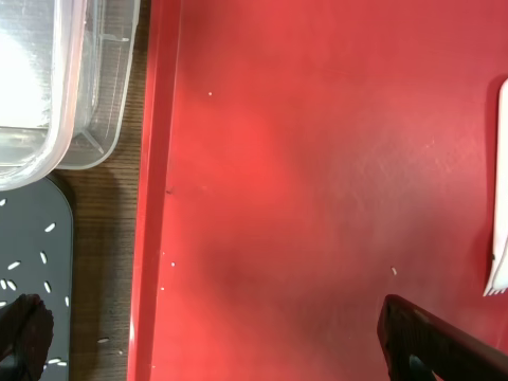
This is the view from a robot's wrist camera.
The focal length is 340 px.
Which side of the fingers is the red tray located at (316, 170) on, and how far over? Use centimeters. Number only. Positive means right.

+6.4

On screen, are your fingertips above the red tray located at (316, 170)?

no

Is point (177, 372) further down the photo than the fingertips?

yes

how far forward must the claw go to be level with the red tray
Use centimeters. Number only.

12.8

